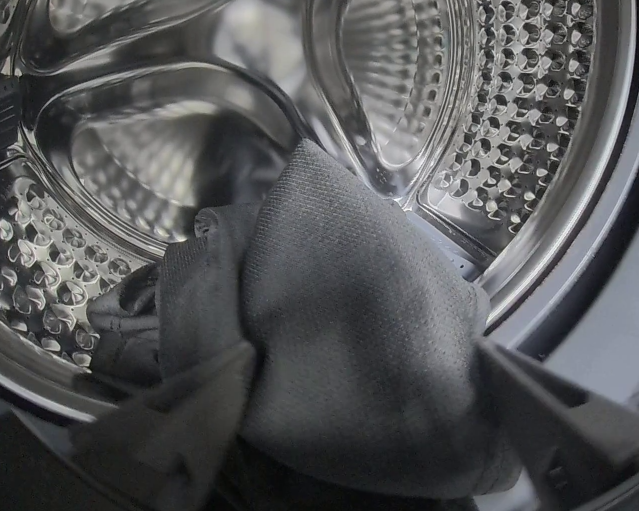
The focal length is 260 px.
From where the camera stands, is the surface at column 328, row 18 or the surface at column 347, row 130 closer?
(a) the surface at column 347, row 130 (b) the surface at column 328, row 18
(b)
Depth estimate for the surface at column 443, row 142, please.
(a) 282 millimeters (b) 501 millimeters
(a)
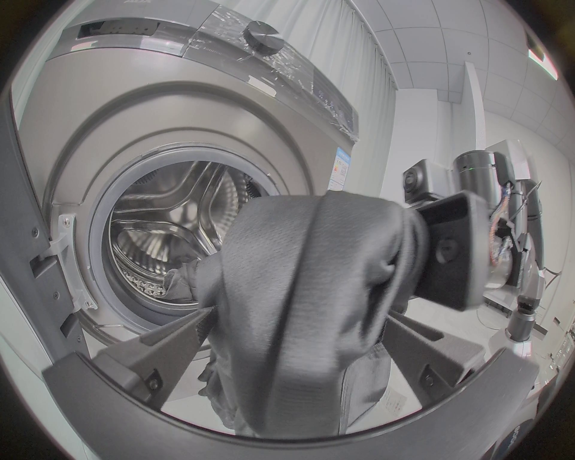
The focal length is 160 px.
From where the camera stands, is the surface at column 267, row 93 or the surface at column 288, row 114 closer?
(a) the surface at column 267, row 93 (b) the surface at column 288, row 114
(a)
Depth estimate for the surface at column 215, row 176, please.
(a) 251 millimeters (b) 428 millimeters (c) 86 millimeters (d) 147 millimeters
(b)
